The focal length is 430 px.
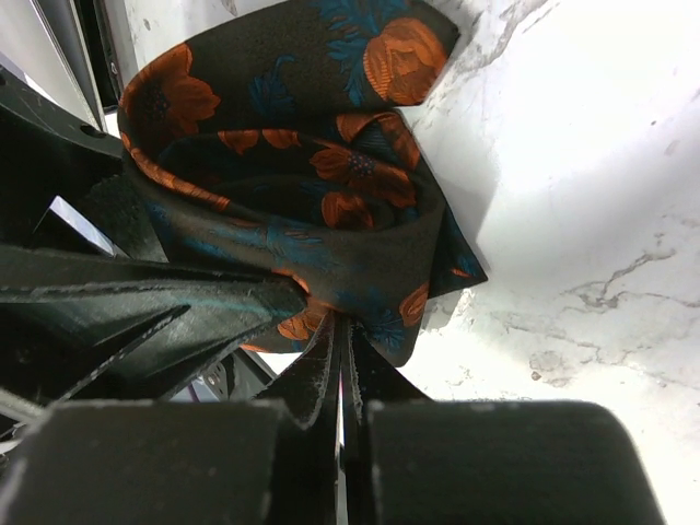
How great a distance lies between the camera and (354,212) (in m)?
0.14

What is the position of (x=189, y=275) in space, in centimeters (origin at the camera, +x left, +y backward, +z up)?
(4.6, -12.3, -0.3)

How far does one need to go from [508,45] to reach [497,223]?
0.145 feet

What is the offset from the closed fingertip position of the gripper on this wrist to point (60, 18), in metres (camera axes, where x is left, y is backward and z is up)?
(0.135, -0.052, 0.138)

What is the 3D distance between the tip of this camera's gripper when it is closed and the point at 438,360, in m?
0.04

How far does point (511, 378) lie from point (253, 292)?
8.8cm

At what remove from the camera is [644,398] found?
0.11 m

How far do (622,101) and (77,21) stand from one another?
0.781 feet

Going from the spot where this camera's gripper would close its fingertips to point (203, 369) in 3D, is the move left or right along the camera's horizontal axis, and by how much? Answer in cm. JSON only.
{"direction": "left", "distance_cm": 4.5}

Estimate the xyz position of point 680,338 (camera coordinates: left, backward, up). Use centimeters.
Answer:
(-7.6, -9.6, -1.7)

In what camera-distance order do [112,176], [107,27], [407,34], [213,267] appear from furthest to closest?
[107,27] > [112,176] > [213,267] > [407,34]

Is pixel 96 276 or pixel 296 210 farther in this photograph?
pixel 296 210

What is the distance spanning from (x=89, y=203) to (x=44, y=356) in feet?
0.20

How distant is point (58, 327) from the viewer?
0.12m

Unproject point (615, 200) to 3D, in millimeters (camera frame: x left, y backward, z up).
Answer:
(-59, -93, 14)

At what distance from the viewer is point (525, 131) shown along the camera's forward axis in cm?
10.0

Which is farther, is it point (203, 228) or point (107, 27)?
point (107, 27)

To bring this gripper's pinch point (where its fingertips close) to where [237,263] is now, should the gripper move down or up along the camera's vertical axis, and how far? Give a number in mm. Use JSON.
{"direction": "up", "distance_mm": 21}

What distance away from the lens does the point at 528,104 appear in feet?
0.32

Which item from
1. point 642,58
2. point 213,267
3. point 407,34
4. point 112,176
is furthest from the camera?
point 112,176

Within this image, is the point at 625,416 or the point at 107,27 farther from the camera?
the point at 107,27

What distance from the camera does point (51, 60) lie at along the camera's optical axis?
22.0cm

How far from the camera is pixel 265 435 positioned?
0.03 metres

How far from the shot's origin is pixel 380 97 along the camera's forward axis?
0.12 metres

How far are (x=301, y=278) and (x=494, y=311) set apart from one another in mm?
60

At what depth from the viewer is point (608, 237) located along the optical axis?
0.321 ft
